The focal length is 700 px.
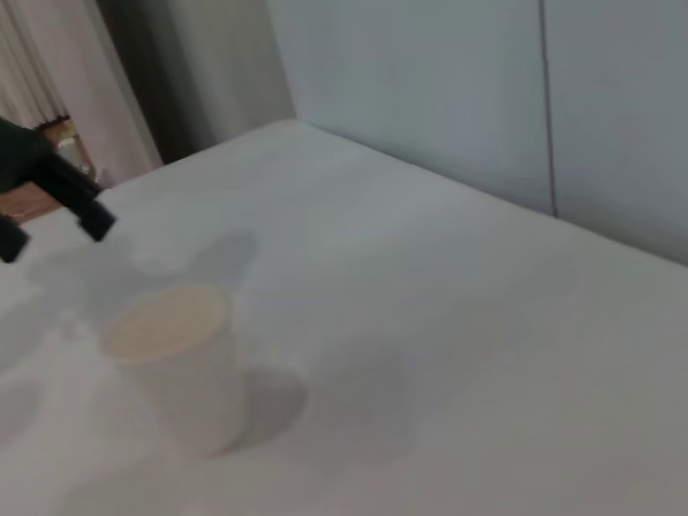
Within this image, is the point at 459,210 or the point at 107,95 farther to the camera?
the point at 107,95

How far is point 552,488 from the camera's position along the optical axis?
0.336 m

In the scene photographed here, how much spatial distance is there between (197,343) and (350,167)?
39.9 centimetres

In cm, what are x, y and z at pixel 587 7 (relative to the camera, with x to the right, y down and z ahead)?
(15.6, -16.1, 45.4)

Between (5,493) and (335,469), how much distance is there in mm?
203

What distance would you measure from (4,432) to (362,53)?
466mm

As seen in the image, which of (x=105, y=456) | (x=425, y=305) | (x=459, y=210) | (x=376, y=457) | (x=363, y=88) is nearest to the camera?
(x=376, y=457)

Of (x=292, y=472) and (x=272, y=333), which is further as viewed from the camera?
(x=272, y=333)

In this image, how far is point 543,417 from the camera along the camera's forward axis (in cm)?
37.7

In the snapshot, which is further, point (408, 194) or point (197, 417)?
point (408, 194)

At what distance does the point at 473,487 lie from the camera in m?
0.347

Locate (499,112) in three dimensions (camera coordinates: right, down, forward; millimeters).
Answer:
(126, -118, 569)

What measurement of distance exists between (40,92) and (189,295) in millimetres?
3449

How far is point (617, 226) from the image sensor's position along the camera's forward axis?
0.517m

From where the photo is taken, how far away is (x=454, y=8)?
558 millimetres

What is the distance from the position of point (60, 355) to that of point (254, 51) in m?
0.924

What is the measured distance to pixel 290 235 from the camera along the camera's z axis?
62.8cm

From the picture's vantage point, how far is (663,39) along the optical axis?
1.375ft

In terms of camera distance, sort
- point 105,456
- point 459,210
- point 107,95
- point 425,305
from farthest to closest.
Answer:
point 107,95 → point 459,210 → point 425,305 → point 105,456

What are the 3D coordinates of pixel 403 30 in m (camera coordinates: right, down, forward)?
(0.053, -0.203, 0.627)

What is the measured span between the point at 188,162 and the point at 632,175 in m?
0.538

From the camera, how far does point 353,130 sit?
2.595 feet

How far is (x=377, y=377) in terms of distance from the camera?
1.427 ft
